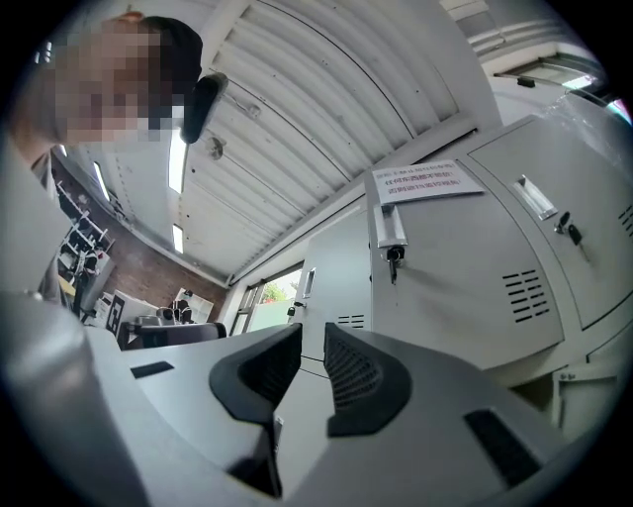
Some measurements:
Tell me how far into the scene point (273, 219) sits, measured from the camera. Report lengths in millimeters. 2066 millimeters
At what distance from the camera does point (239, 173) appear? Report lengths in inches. 60.2 inches
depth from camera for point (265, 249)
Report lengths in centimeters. 265.3 centimeters
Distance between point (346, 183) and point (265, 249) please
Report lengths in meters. 1.845 meters
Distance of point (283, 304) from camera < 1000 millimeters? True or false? false
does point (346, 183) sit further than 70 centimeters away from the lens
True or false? true
